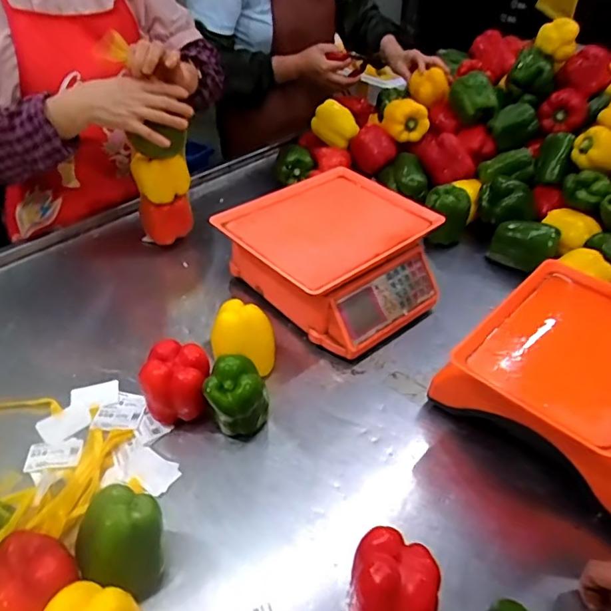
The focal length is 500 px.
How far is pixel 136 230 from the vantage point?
0.957 m

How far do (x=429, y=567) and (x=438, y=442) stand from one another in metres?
0.206

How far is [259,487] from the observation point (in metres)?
0.584

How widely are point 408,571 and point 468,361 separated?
0.772ft

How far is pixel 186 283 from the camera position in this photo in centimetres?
85.4

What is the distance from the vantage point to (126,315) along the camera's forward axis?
2.687 feet

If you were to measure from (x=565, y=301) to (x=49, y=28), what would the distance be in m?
0.847

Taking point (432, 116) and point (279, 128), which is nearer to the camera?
point (432, 116)

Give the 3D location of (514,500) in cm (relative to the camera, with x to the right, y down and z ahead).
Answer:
(24.5, 22.7, 58.6)

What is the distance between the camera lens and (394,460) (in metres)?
0.612

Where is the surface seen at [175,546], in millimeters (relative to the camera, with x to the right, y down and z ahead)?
(-137, 254, 528)

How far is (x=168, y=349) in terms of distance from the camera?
617mm

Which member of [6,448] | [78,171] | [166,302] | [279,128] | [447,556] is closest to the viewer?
[447,556]

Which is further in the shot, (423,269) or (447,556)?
(423,269)

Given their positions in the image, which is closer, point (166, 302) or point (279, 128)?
point (166, 302)

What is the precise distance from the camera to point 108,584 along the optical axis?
1.427 ft

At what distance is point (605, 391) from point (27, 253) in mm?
896

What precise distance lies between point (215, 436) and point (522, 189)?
26.45 inches

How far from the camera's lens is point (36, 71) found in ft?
2.688

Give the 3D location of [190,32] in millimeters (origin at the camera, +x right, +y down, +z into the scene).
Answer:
(-214, -509, 933)

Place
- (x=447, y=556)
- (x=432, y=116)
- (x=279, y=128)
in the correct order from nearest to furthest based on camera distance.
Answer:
1. (x=447, y=556)
2. (x=432, y=116)
3. (x=279, y=128)

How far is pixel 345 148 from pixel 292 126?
22.5cm

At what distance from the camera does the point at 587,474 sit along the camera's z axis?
0.542 meters
